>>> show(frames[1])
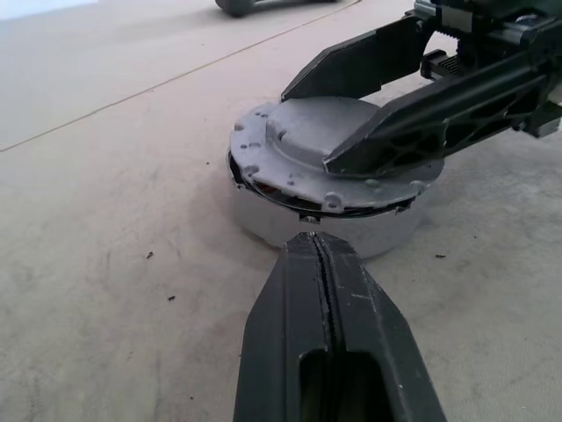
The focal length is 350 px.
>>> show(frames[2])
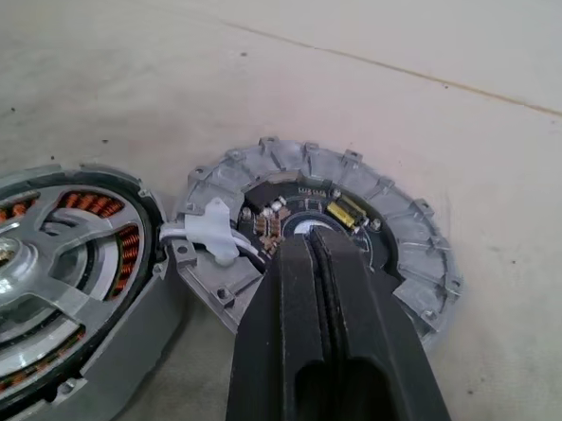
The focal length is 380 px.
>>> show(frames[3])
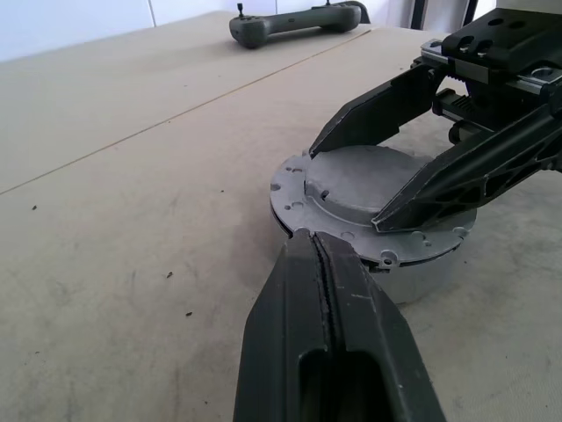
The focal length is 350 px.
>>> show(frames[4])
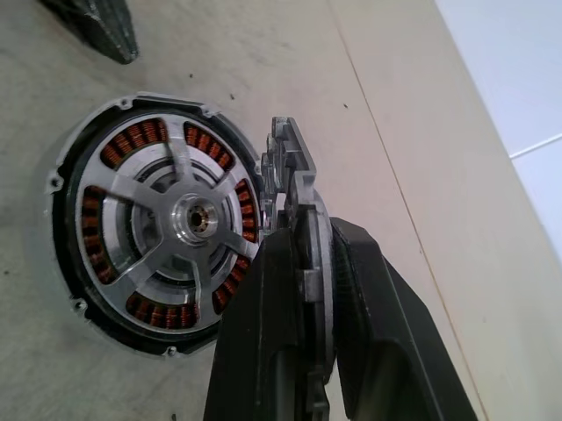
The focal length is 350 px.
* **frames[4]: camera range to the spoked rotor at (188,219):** 14.6 centimeters
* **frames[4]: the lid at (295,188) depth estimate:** 8.2 centimeters
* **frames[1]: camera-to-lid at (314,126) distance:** 14.9 centimeters
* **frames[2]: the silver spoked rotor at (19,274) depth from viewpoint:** 10.1 centimeters
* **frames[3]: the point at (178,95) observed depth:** 35.8 centimeters
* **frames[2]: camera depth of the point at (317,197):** 14.4 centimeters
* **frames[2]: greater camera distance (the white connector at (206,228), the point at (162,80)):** The point at (162,80)
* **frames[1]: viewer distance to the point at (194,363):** 11.5 centimeters
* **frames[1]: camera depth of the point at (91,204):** 18.2 centimeters
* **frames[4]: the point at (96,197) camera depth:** 13.0 centimeters
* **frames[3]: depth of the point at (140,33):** 60.5 centimeters
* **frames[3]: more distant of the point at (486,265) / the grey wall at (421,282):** The point at (486,265)
